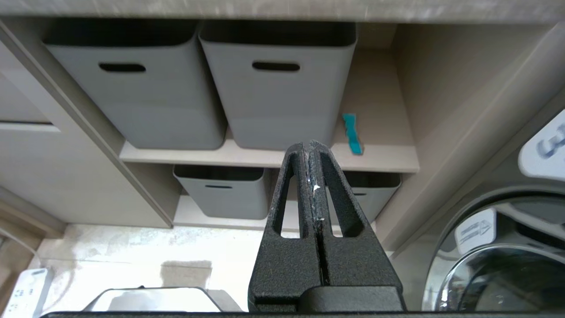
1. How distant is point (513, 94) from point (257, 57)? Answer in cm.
37.6 cm
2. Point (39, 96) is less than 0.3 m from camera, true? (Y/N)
N
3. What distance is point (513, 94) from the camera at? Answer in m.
0.398 m
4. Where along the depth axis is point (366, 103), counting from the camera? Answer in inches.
31.1 in
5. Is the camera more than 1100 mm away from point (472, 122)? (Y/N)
N
